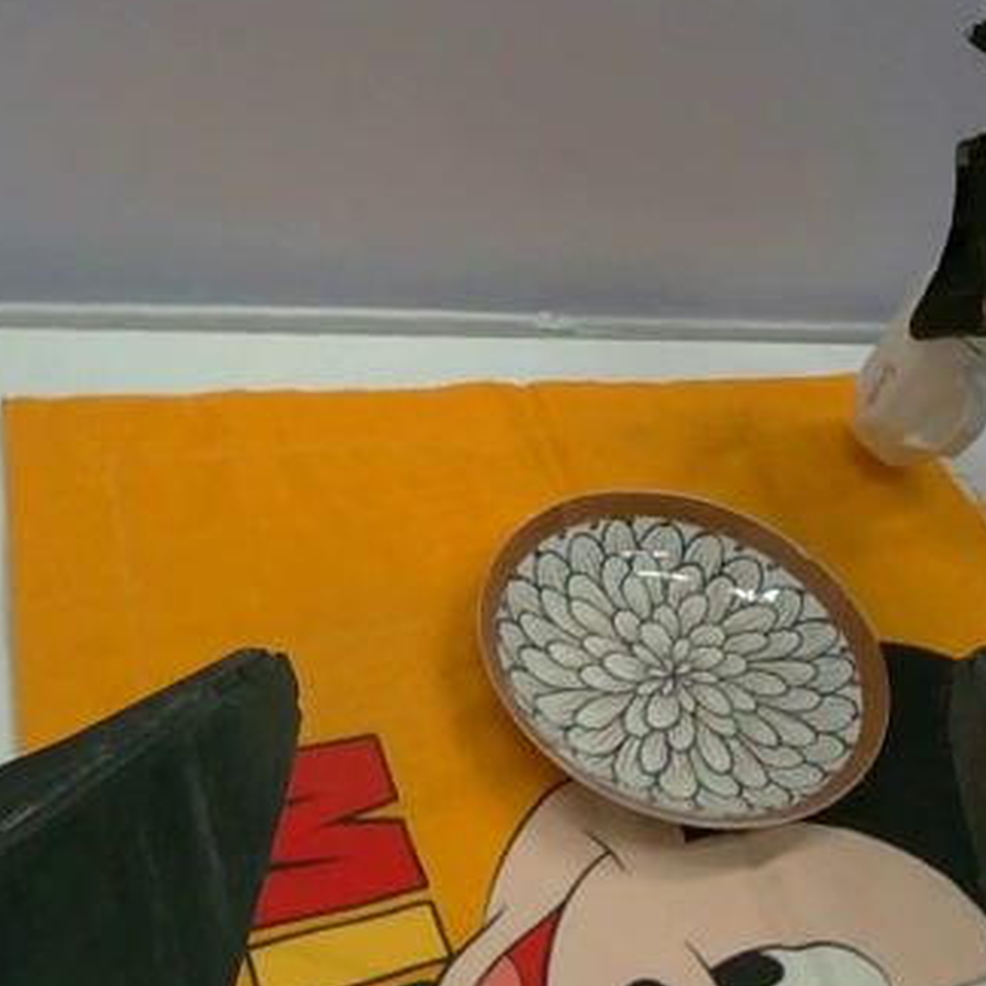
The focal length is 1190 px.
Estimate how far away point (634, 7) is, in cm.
67.4
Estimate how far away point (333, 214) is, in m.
0.702
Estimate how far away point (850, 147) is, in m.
0.799
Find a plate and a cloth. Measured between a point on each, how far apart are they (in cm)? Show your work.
Plate: pixel (677, 652), depth ~ 60.1 cm
Cloth: pixel (461, 984), depth ~ 45.4 cm
Gap across the image ~ 14.0 cm
Depth gap = 60.1 - 45.4 = 14.7 cm
Total distance = sqrt(gap across the image**2 + depth gap**2) = sqrt(14.0**2 + 14.7**2) = 20.3 cm
